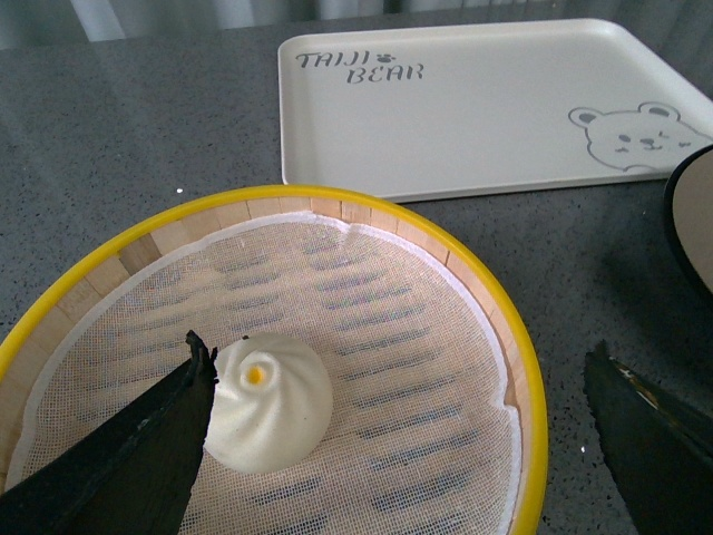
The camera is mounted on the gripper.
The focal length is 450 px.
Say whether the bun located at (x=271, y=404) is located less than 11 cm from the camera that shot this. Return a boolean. false
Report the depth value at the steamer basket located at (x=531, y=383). 16.6 cm
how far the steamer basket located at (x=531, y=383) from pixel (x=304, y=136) 29.0 cm
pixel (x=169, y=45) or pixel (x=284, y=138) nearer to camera pixel (x=284, y=138)
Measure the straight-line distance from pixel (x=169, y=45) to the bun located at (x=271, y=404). 49.3 cm
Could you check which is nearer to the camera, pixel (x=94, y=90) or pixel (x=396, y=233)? pixel (x=396, y=233)
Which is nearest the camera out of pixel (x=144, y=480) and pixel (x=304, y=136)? pixel (x=144, y=480)
